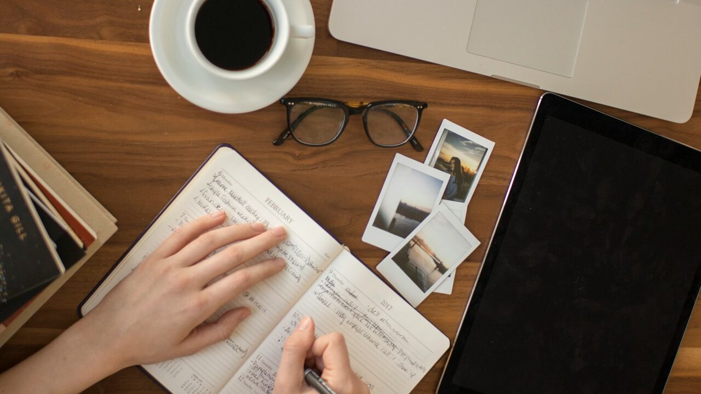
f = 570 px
What is the longest dimension of the polaroid photo of lake @ column 428, row 255?
about 8.9 cm
Could you tell me the width of the eyeglass lens @ column 315, row 122?
about 4.9 cm
Let's figure out how wide the polaroid photo of lake @ column 428, row 255 is.
about 5.3 cm
